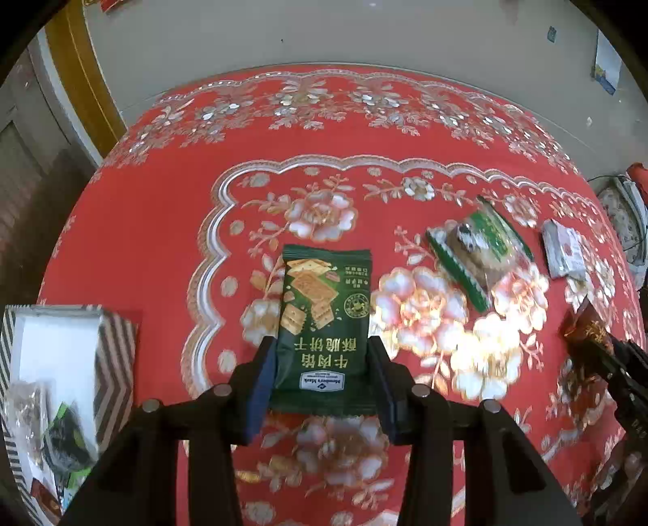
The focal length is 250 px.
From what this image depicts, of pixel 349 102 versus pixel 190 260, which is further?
pixel 349 102

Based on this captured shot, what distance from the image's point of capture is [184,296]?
0.465 ft

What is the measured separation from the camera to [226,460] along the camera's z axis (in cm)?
4.8

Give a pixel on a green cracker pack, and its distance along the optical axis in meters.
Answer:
[324,324], 0.122 meters

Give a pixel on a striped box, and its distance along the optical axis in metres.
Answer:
(118, 344), 0.105 metres

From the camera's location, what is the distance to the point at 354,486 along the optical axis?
3.79 inches

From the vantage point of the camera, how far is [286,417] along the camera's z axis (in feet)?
0.371

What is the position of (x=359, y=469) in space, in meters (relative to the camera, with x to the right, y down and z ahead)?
(0.020, 0.100, 0.101)

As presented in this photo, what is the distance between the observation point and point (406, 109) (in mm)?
250

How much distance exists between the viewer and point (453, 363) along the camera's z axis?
0.410 feet

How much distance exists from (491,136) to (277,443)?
15.88 inches

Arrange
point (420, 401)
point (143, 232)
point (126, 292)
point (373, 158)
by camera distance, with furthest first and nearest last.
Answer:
point (373, 158) → point (143, 232) → point (126, 292) → point (420, 401)

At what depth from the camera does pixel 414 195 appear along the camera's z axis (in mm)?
179

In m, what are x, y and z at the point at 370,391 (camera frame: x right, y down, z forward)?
(0.023, 0.053, 0.106)

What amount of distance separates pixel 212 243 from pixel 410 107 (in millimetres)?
292

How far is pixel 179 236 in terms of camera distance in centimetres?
16.2

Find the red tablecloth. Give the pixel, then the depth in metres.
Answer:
[162, 227], 0.166 metres

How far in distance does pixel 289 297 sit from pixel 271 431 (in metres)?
0.073

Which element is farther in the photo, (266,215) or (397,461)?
(266,215)

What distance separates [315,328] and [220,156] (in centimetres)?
18.5
